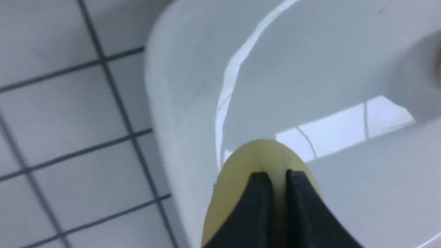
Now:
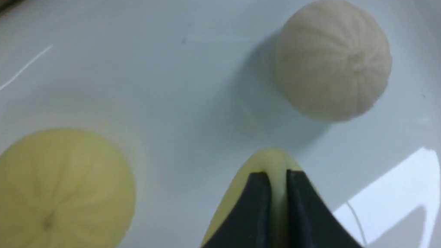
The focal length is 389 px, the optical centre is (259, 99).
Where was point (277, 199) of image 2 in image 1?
on the gripper
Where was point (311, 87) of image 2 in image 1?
out of view
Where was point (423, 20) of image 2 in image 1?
out of view
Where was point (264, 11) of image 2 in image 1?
out of view
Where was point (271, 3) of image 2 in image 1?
out of view
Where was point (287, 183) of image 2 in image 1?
on the gripper
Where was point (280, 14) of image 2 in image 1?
out of view
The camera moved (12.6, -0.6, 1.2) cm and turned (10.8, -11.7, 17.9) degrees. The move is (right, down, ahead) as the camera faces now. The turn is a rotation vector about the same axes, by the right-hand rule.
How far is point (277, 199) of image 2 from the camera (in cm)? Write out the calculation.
Same point in image 1: it moves with the camera, so can't triangulate
Estimated depth ~ 10.2 cm
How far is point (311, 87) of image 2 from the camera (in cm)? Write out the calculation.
Same point in image 1: out of view, so can't triangulate
Estimated depth ~ 15.6 cm
